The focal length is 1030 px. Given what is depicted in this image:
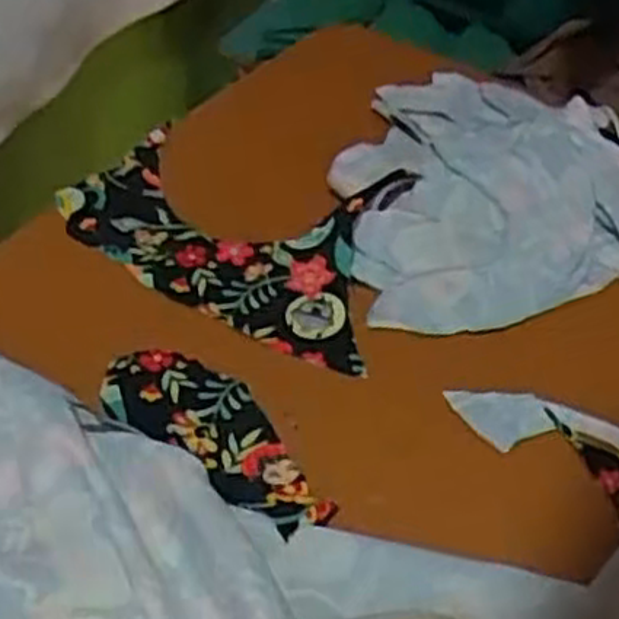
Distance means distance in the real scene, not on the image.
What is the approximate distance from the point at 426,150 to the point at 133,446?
0.792 feet

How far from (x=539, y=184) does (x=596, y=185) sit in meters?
0.029

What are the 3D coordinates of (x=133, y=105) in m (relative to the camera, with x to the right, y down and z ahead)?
(-0.136, -0.157, 0.798)

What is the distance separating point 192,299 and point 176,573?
157 millimetres

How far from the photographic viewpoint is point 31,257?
497 millimetres

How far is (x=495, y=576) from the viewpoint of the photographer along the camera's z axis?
37.5cm

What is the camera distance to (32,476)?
1.242 ft

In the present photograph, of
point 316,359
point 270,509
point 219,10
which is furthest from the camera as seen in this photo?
point 219,10

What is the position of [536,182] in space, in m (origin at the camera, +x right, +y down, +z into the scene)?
(0.114, -0.063, 0.522)

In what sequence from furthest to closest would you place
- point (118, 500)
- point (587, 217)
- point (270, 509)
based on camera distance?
point (587, 217) → point (270, 509) → point (118, 500)

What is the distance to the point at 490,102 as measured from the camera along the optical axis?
1.890 feet

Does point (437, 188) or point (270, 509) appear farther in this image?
point (437, 188)

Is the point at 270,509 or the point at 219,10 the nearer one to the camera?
the point at 270,509

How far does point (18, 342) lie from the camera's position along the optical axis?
48.2cm

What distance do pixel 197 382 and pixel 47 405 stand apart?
0.082m

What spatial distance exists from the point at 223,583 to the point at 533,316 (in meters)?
0.212

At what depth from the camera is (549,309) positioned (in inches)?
19.13

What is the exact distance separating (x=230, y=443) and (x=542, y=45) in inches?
17.01

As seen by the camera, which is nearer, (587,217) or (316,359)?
(316,359)

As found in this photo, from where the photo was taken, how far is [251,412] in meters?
0.440

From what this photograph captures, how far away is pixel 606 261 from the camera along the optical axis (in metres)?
0.503

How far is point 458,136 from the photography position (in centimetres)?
55.0

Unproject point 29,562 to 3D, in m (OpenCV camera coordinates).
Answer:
(-0.105, 0.095, 0.377)
